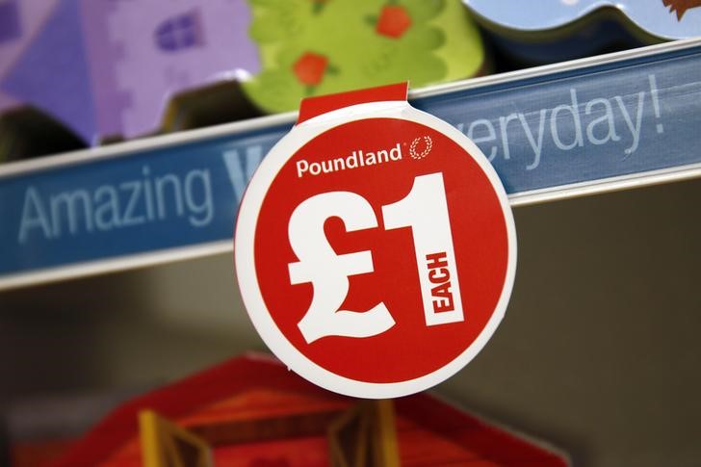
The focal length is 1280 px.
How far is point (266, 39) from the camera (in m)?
0.465
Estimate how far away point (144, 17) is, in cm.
47.9
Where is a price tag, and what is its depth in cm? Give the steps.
Pixel: (374, 246)
Edge pixels: (359, 93), (388, 397)
Size in the image = √((388 - 359)² + (397 - 93)²) = 305 px
Physical size ≈ 9.2 cm
Distance = focal length · physical size / size in the image = 1280 · 9.2 / 305 = 38.6 cm
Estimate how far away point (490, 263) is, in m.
0.379
